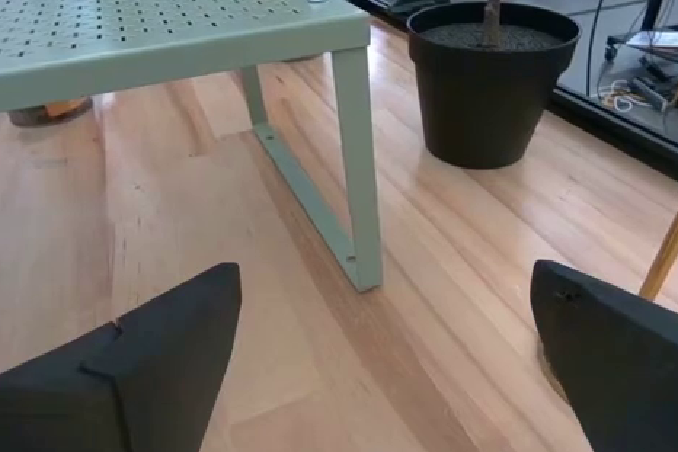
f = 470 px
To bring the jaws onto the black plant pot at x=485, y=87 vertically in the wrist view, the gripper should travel 0.7 in up.
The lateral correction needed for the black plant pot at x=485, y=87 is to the right.
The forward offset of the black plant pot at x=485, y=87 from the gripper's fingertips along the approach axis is 8.7 in.
